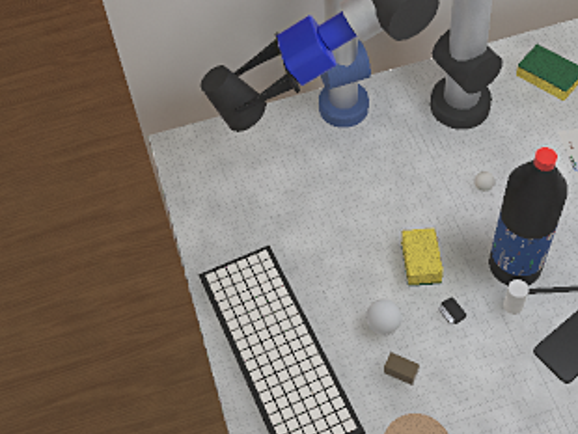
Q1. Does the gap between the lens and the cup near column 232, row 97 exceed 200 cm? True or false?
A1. false

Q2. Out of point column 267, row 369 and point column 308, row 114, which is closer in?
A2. point column 267, row 369

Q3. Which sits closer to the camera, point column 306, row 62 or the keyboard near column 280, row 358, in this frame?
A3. point column 306, row 62

